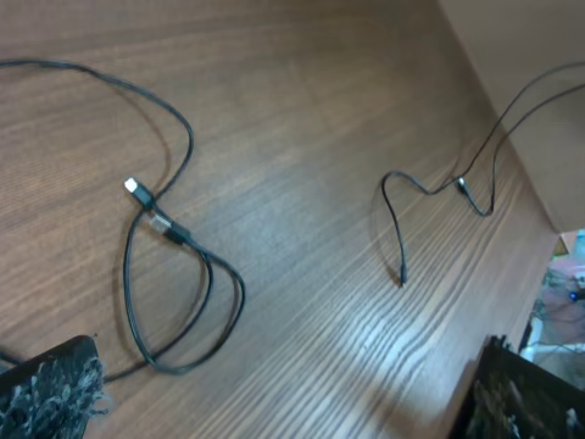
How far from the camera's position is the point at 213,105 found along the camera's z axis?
1.187 ft

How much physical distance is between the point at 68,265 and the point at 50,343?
49 mm

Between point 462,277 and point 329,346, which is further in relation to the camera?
point 462,277

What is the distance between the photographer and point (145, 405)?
26.2 centimetres

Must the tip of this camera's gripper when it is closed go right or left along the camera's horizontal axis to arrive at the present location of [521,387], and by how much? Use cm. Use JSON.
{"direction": "right", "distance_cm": 4.6}

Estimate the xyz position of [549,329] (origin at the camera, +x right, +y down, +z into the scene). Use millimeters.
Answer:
(1617, 695, 2462)

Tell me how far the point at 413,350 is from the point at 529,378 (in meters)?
0.39

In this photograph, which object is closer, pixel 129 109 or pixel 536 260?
pixel 129 109

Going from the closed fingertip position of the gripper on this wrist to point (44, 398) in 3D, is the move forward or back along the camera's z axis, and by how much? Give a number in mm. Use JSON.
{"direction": "back", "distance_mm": 21}

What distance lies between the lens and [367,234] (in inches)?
17.46

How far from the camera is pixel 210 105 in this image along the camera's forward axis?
36.0 centimetres

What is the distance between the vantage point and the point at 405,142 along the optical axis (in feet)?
1.78

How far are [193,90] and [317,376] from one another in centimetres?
27.8

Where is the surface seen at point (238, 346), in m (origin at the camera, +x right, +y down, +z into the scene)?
(-0.043, 0.101, 0.313)

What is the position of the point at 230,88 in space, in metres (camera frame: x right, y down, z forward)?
(-0.059, -0.126, 0.379)

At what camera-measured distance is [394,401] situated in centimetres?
40.1

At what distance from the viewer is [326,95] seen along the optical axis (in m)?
0.47

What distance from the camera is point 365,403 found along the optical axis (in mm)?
377

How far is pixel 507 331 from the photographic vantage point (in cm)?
57.8

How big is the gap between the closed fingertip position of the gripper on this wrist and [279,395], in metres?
0.25

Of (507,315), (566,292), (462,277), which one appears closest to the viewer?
(462,277)

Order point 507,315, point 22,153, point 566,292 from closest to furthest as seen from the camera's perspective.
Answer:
1. point 22,153
2. point 507,315
3. point 566,292

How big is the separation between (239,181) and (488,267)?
1.409ft

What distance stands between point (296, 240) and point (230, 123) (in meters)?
0.13

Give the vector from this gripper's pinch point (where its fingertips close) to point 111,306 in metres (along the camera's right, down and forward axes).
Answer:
(-0.121, 0.025, 0.170)

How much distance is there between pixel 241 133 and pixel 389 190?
0.21m

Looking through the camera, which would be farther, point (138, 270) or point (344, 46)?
point (344, 46)
